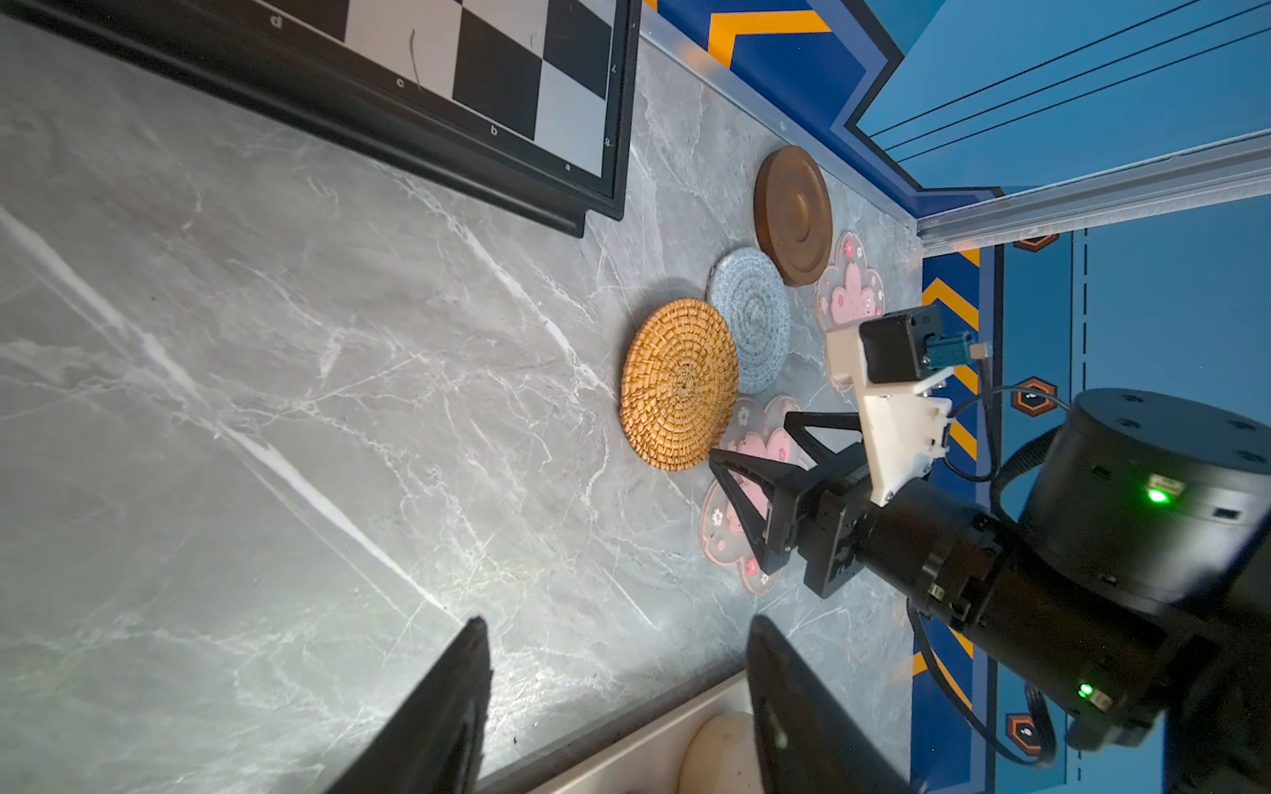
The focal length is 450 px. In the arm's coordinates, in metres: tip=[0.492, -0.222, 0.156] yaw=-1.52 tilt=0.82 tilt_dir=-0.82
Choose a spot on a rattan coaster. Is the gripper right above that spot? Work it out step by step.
Rattan coaster: pixel (682, 356)
Going straight down, the gripper lands at: (419, 516)
Gap right in the picture ≈ 0.158 m
Gap up in the picture ≈ 0.076 m
Picture right, in the arm's axes = (cos(yaw), sin(yaw)) = (cos(-1.52), sin(-1.52)) = (0.051, -0.999)
Picture up, in the arm's axes = (-sin(yaw), cos(yaw)) = (0.999, 0.051)
Move = gap right * picture right + gap up * picture up = 0.158 * (0.051, -0.999) + 0.076 * (0.999, 0.051) = (0.084, -0.154) m
Target = tip + move = (0.492, -0.222) + (0.084, -0.154) = (0.576, -0.376) m
Length of the move = sqrt(0.084^2 + (-0.154)^2) = 0.175 m
Lined up (within 0.02 m)? 0.175 >= 0.02, so no
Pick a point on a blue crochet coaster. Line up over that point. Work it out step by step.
Blue crochet coaster: pixel (743, 290)
Going straight down, the gripper lands at: (419, 516)
Gap right in the picture ≈ 0.229 m
Gap up in the picture ≈ 0.128 m
Picture right, in the arm's axes = (cos(yaw), sin(yaw)) = (cos(-1.52), sin(-1.52)) = (0.051, -0.999)
Picture up, in the arm's axes = (-sin(yaw), cos(yaw)) = (0.999, 0.051)
Move = gap right * picture right + gap up * picture up = 0.229 * (0.051, -0.999) + 0.128 * (0.999, 0.051) = (0.140, -0.222) m
Target = tip + move = (0.492, -0.222) + (0.140, -0.222) = (0.632, -0.444) m
Length of the move = sqrt(0.140^2 + (-0.222)^2) = 0.262 m
Already lined up (within 0.02 m)? 0.262 >= 0.02, so no
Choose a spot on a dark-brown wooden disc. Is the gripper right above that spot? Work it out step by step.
Dark-brown wooden disc: pixel (792, 196)
Going straight down, the gripper lands at: (419, 516)
Gap right in the picture ≈ 0.294 m
Gap up in the picture ≈ 0.211 m
Picture right, in the arm's axes = (cos(yaw), sin(yaw)) = (cos(-1.52), sin(-1.52)) = (0.051, -0.999)
Picture up, in the arm's axes = (-sin(yaw), cos(yaw)) = (0.999, 0.051)
Move = gap right * picture right + gap up * picture up = 0.294 * (0.051, -0.999) + 0.211 * (0.999, 0.051) = (0.226, -0.283) m
Target = tip + move = (0.492, -0.222) + (0.226, -0.283) = (0.718, -0.505) m
Length of the move = sqrt(0.226^2 + (-0.283)^2) = 0.362 m
Lined up (within 0.02 m)? 0.362 >= 0.02, so no
